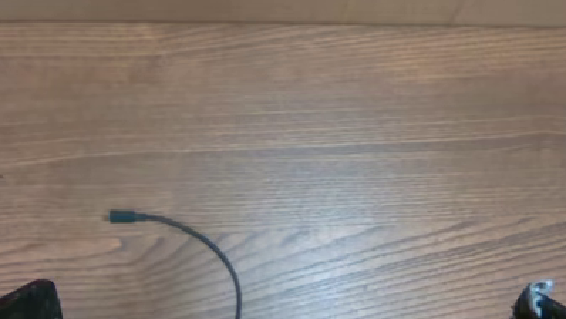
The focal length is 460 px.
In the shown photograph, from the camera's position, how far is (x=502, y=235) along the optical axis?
1.652 feet

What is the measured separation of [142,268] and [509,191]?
40.7 centimetres

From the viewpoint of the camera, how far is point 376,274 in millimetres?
475

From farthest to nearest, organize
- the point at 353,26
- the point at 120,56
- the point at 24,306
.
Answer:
the point at 353,26
the point at 120,56
the point at 24,306

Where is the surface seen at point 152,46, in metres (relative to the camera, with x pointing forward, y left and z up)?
(0.535, 0.151, 0.132)

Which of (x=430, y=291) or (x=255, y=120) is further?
(x=255, y=120)

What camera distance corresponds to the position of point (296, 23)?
568 millimetres

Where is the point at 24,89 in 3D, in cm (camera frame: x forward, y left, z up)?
(50.1, 28.0, 7.7)

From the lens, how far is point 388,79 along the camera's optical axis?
0.555m

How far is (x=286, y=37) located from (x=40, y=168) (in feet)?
1.013

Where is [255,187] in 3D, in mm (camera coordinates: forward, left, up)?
(492, 29, -29)

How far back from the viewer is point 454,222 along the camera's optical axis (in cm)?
50.3

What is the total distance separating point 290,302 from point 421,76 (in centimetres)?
31.0

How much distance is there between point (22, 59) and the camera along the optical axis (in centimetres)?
51.3

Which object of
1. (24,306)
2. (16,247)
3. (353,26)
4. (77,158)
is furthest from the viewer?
(353,26)

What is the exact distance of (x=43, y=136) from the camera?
1.594 feet

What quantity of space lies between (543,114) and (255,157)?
1.191ft

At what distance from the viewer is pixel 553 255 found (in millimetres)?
503

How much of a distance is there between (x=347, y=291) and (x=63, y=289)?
0.273 meters

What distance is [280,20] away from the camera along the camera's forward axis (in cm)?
56.2

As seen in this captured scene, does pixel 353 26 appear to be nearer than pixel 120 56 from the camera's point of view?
No

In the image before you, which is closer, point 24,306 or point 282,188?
point 24,306

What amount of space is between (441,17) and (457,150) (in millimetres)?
176
